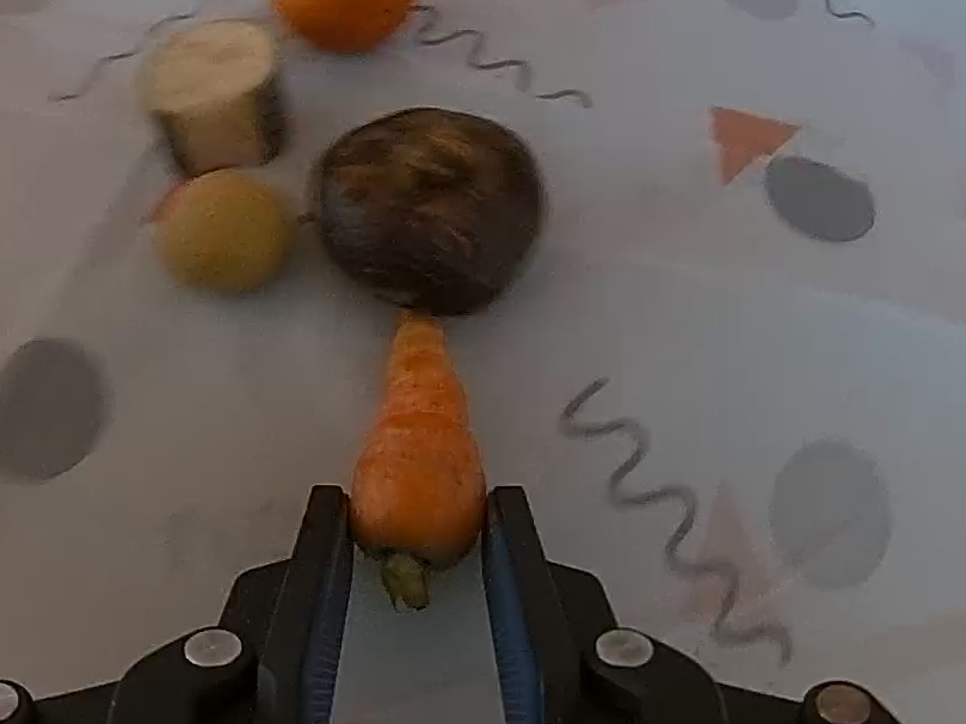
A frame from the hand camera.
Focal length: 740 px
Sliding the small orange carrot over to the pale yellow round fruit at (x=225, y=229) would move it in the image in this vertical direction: up.
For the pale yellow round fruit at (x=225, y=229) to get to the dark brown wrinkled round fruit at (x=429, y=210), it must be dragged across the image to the right.
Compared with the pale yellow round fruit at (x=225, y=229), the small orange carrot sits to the right in the photo.
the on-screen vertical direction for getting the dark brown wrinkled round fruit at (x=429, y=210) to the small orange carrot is down
